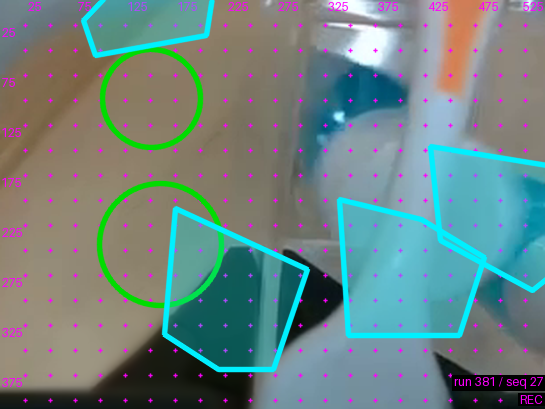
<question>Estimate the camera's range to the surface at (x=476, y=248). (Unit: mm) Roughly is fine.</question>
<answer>The depth at the surface at (x=476, y=248) is 78 mm.</answer>
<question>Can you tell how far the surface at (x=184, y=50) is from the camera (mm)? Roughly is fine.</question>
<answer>The surface at (x=184, y=50) sits 154 mm from the camera.</answer>
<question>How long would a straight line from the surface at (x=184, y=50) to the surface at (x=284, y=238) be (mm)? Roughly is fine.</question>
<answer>As the crow flies, the surface at (x=184, y=50) to the surface at (x=284, y=238) is 62 mm.</answer>
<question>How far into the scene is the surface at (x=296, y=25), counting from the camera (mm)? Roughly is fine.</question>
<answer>The distance from the camera to the surface at (x=296, y=25) is 155 mm.</answer>
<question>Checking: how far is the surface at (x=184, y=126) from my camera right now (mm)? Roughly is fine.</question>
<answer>The z-distance from the camera to the surface at (x=184, y=126) is 160 mm.</answer>
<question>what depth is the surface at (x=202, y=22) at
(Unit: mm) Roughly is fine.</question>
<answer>Looking through the camera, the surface at (x=202, y=22) is about 152 mm away.</answer>
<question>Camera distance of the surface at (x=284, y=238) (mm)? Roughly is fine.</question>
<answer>The depth of the surface at (x=284, y=238) is 172 mm.</answer>
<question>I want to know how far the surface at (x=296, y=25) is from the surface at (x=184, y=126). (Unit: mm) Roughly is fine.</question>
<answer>The distance separating the surface at (x=296, y=25) and the surface at (x=184, y=126) is roughly 41 mm.</answer>
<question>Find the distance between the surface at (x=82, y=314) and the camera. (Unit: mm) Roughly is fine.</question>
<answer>In this image, the depth of the surface at (x=82, y=314) is roughly 175 mm.</answer>
